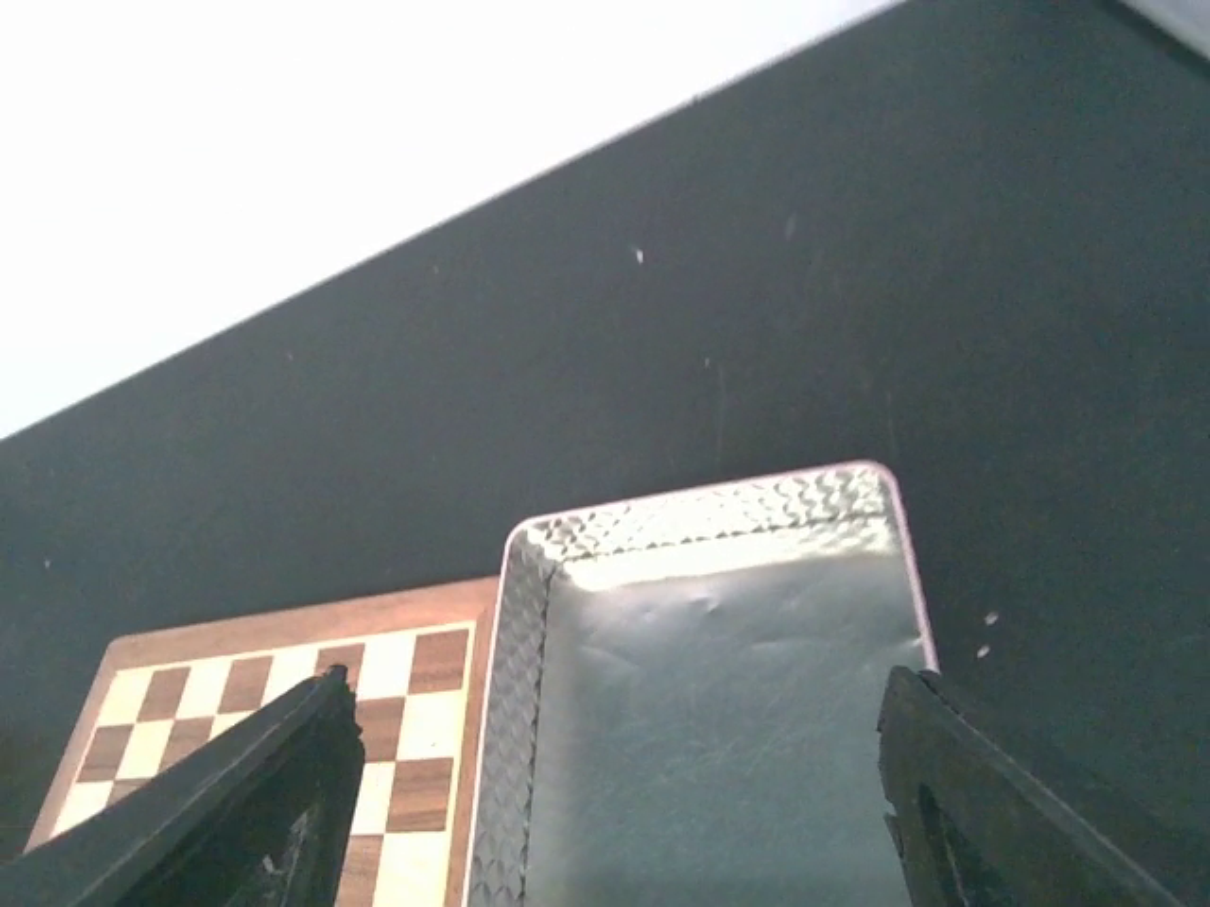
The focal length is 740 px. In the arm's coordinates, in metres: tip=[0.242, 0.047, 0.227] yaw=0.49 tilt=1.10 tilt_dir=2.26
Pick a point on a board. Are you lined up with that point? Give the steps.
Board: at (171, 688)
Spot straight below the gripper: (842, 876)
Gap right in the picture ≈ -0.346 m
Gap up in the picture ≈ 0.099 m
Picture right, in the arm's axes = (cos(yaw), sin(yaw)) = (cos(0.49), sin(0.49)) = (0.882, 0.471)
Picture up, in the arm's axes = (-sin(yaw), cos(yaw)) = (-0.471, 0.882)
Move = gap right × picture right + gap up × picture up = -0.346 × (0.882, 0.471) + 0.099 × (-0.471, 0.882) = (-0.352, -0.076) m
New position = tip + move = (0.242, 0.047) + (-0.352, -0.076) = (-0.110, -0.029) m
Length of the move = √((-0.352)² + (-0.076)²) = 0.360 m
Lined up (within 0.02 m)? 0.360 ≥ 0.02, so no
